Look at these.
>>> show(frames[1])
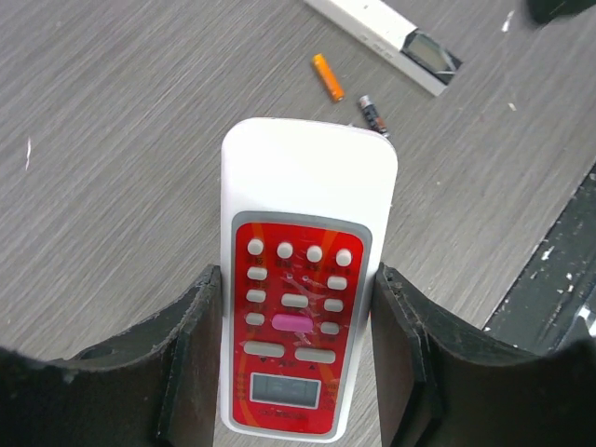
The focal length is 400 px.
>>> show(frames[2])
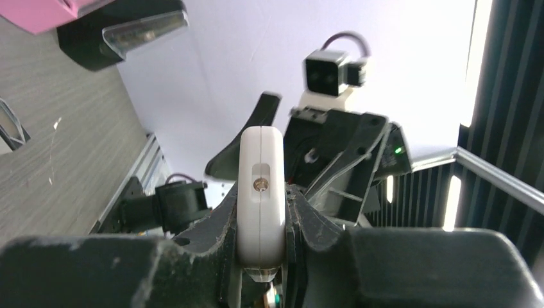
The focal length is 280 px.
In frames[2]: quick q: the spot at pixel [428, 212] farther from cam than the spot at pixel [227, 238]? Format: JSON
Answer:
{"value": true}
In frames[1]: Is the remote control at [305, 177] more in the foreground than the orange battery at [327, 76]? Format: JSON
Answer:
{"value": true}
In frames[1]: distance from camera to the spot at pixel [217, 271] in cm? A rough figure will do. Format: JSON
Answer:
{"value_cm": 14}
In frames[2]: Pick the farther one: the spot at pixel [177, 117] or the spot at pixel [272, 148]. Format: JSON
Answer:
{"value": "spot at pixel [177, 117]"}
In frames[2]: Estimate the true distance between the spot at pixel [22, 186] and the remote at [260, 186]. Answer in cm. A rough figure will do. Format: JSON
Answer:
{"value_cm": 35}
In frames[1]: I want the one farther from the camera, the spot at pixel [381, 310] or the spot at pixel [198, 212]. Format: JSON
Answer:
{"value": "spot at pixel [198, 212]"}
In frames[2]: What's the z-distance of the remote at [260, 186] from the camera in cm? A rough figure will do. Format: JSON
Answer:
{"value_cm": 10}
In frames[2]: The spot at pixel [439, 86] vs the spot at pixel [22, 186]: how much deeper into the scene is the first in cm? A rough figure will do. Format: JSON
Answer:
{"value_cm": 51}
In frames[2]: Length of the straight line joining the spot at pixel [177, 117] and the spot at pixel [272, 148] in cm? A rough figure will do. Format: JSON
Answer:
{"value_cm": 69}
